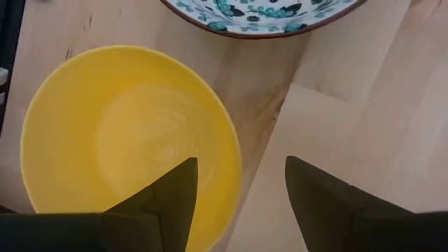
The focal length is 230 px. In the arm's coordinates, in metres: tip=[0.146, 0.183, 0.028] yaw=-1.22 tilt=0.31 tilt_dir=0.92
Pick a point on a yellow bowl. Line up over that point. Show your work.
Yellow bowl: at (129, 140)
Spot straight below the gripper: (249, 150)
Offset right in the image ≈ -0.081 m
Offset up in the image ≈ 0.004 m
Image right, in the arm's axes = (cos(yaw), sin(yaw)) = (cos(-1.22), sin(-1.22)) = (0.344, -0.939)
Image up, in the arm's axes = (-sin(yaw), cos(yaw)) = (0.939, 0.344)
Move = offset right × image right + offset up × image up = -0.081 × (0.344, -0.939) + 0.004 × (0.939, 0.344) = (-0.024, 0.077) m
New position = tip + move = (0.146, 0.183) + (-0.024, 0.077) = (0.122, 0.260) m
Distance to move = √((-0.024)² + 0.077²) = 0.081 m
Lined up already (within 0.02 m)? 0.081 ≥ 0.02, so no
